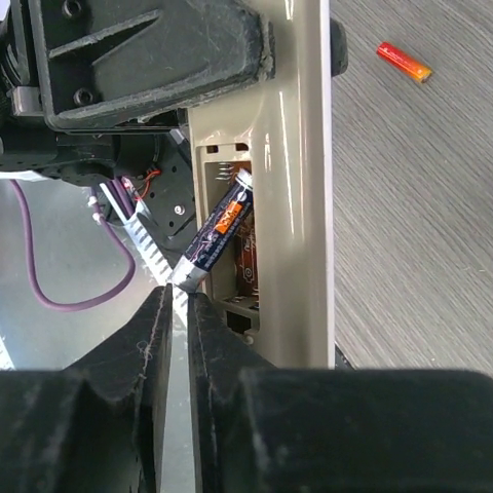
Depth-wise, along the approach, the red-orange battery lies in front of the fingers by nine inches.
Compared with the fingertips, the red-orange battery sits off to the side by six inches right.
